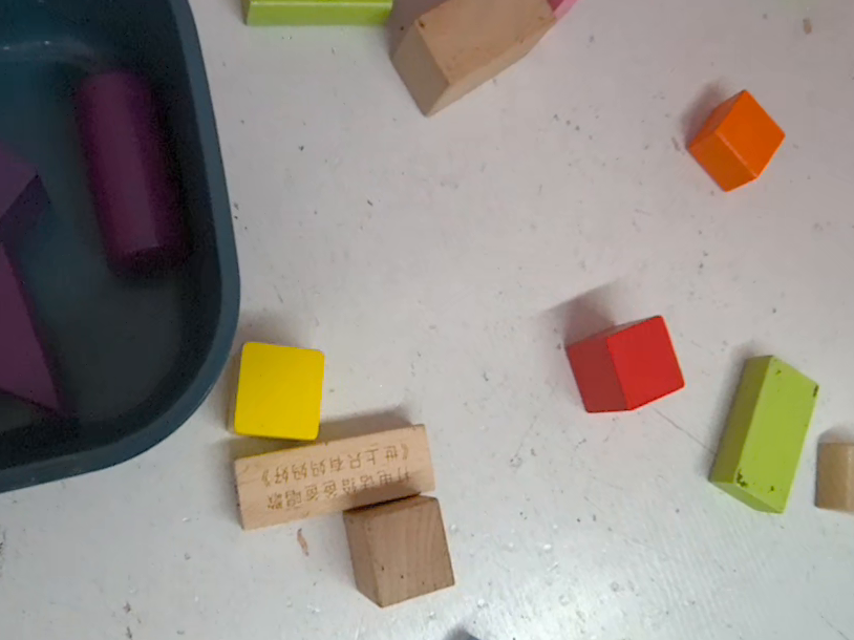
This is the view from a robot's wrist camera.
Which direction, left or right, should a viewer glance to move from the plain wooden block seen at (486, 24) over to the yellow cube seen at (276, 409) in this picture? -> left
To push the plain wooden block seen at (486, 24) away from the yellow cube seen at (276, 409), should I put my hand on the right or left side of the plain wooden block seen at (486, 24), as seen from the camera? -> left
